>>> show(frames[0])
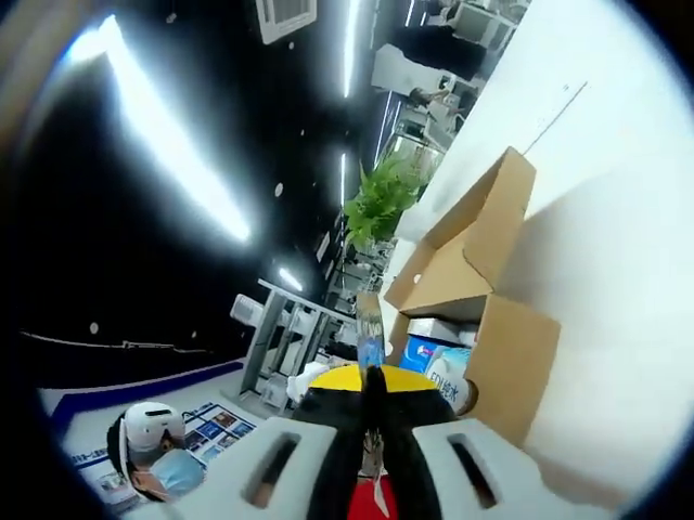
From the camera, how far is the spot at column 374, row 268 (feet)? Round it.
about 17ft

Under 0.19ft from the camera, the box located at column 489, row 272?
no

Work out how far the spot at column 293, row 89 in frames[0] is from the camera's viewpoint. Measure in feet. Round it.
about 7ft

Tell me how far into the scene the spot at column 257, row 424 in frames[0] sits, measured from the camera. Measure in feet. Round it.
about 5ft

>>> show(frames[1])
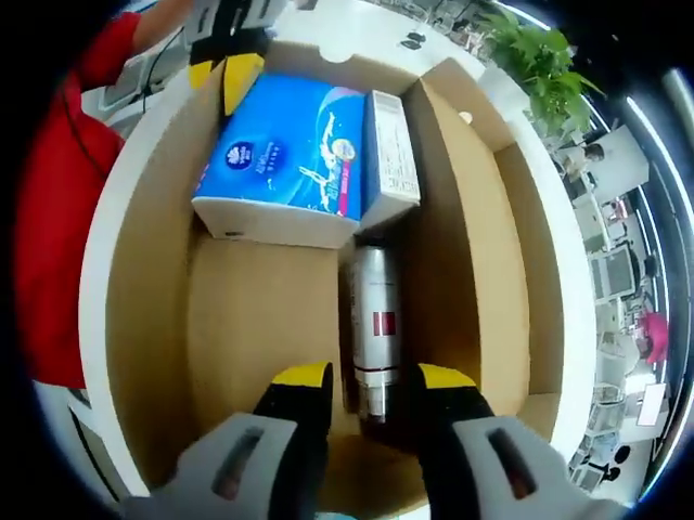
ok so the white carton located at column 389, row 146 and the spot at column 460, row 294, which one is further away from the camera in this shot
the white carton located at column 389, row 146

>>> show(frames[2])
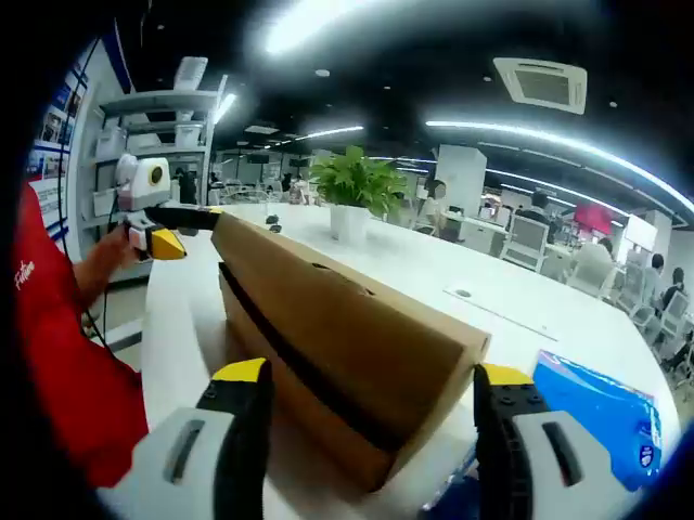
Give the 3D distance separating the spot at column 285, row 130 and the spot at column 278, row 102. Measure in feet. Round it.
about 4ft

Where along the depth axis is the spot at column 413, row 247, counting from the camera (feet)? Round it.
about 3ft

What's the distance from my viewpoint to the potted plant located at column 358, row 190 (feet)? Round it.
about 2ft

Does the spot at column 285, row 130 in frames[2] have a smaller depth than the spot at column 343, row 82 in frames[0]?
no

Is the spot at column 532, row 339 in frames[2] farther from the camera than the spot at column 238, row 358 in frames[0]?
no

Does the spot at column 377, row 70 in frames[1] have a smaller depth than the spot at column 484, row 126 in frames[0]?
yes

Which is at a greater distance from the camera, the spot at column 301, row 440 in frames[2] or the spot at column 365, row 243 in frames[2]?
the spot at column 365, row 243 in frames[2]

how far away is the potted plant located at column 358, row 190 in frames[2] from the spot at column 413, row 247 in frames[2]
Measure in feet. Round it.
about 1ft

